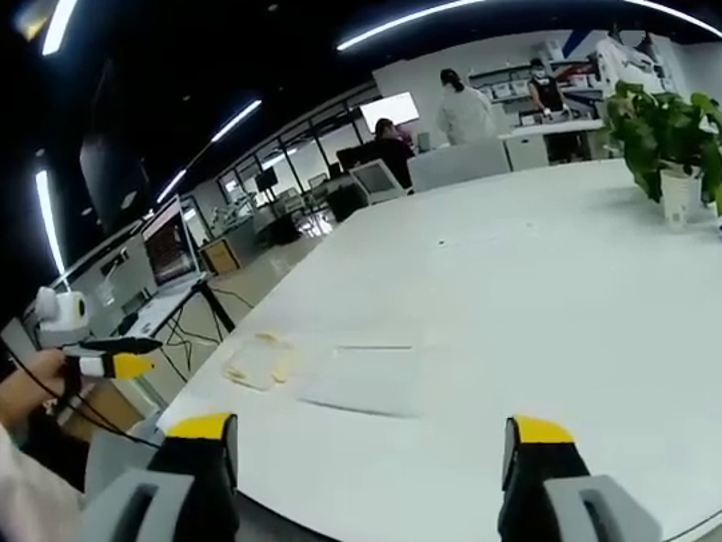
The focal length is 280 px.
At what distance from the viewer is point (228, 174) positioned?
5.19m

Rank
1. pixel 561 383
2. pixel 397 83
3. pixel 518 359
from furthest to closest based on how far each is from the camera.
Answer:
pixel 397 83
pixel 518 359
pixel 561 383

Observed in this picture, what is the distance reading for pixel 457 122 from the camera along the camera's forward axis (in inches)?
79.98

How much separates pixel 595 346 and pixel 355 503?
30.5 cm

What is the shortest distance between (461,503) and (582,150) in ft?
12.42

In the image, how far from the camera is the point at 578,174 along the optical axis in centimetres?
69.2

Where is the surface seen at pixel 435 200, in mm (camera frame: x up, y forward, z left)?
(254, 965, -267)

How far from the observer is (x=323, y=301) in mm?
611

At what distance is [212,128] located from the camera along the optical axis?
4.09m

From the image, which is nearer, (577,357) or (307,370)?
(577,357)

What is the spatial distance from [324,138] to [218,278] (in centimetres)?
337.6

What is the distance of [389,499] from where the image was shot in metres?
0.19

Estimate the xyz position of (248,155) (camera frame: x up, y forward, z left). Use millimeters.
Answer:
(2395, 5120, 2310)

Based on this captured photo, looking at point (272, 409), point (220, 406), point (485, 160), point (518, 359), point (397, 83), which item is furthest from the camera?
point (397, 83)

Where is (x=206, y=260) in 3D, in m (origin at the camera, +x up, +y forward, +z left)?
(0.211, 4.675, 2.886)

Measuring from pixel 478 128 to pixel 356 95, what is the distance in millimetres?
3630

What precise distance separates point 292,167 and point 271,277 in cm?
279.9

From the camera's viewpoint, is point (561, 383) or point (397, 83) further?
point (397, 83)

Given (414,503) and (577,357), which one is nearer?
(414,503)

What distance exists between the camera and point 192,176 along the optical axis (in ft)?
16.38

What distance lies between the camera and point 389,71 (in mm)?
4027

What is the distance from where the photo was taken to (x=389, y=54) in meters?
3.80

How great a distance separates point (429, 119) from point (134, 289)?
21.349 ft
